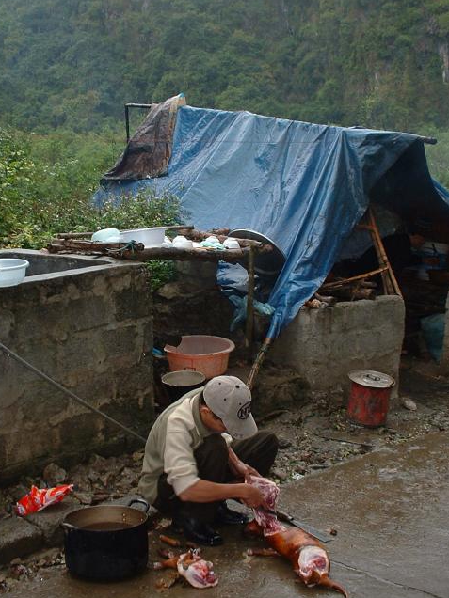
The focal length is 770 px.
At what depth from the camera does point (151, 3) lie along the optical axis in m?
35.1

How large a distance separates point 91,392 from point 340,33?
1106 inches

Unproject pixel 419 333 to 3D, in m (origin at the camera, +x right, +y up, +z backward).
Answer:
(2.40, -0.42, -9.59)

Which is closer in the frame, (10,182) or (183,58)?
(10,182)

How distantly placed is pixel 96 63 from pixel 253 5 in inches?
297

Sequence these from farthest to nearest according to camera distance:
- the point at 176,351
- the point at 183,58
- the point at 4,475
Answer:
the point at 183,58, the point at 176,351, the point at 4,475

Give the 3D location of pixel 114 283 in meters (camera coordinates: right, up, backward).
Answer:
(-0.83, 0.12, -5.81)

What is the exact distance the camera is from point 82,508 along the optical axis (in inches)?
182

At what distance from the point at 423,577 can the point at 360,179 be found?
15.2ft

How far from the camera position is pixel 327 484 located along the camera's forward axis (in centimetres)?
581

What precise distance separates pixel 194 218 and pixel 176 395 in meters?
3.51

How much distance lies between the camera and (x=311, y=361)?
7530 millimetres

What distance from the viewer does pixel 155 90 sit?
30.0m

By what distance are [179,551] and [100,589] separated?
0.57m

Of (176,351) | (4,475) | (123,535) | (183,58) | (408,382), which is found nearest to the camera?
(123,535)

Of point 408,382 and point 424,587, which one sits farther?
point 408,382

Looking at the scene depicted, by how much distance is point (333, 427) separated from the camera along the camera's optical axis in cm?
722

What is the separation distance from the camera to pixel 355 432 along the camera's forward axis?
7.16 meters

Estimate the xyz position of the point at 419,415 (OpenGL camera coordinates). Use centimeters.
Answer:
(195, -116, -780)

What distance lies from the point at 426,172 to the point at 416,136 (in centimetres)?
53

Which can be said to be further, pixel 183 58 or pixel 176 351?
pixel 183 58

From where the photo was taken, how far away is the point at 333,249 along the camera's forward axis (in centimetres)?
792

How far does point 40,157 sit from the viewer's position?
1873 centimetres
